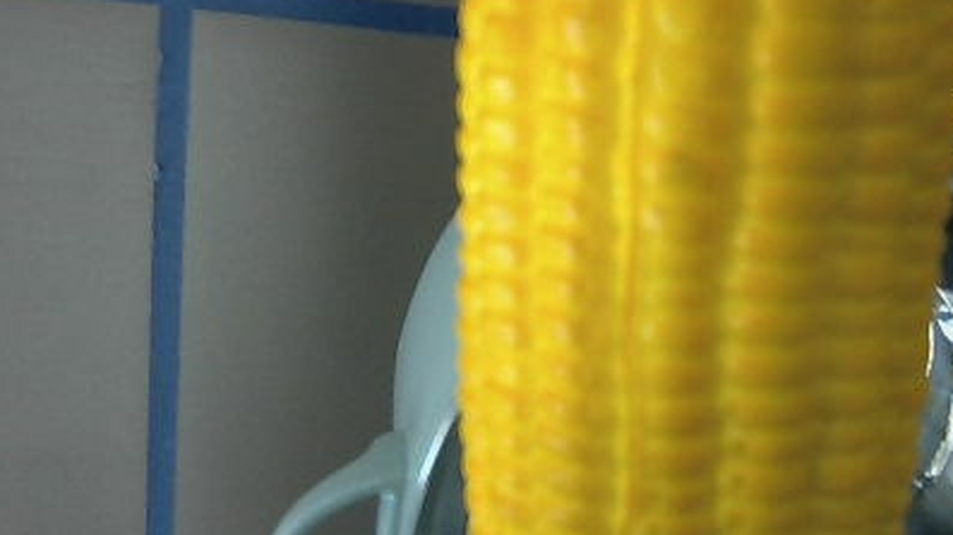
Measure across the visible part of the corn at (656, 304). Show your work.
Real span ≈ 4.6 cm
Edge pixels: (462, 304), (930, 304)
Apparent span = 930 − 462 = 468 px
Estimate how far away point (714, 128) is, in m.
0.092
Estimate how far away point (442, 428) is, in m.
0.255
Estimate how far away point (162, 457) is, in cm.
39.5
